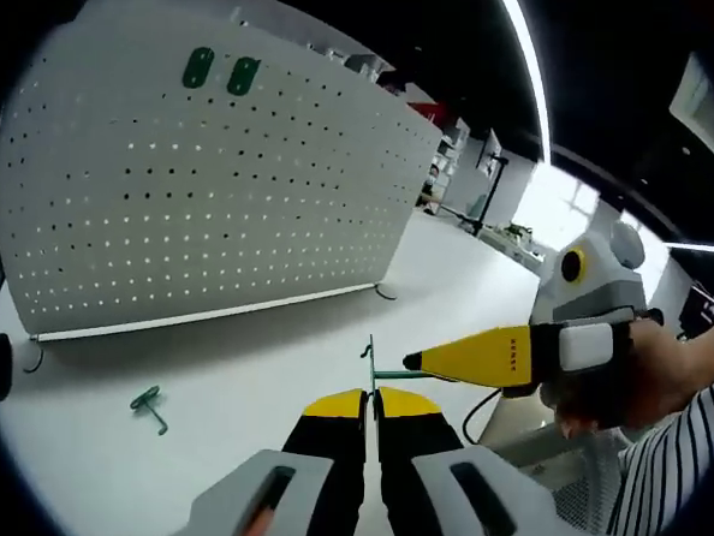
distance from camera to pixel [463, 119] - 413.5 centimeters
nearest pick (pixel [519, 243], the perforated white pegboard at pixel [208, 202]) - the perforated white pegboard at pixel [208, 202]
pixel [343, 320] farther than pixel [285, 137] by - 16.4 centimeters
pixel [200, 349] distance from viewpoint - 27.0 centimeters
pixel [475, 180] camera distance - 437.1 centimeters
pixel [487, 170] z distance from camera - 187.3 centimeters
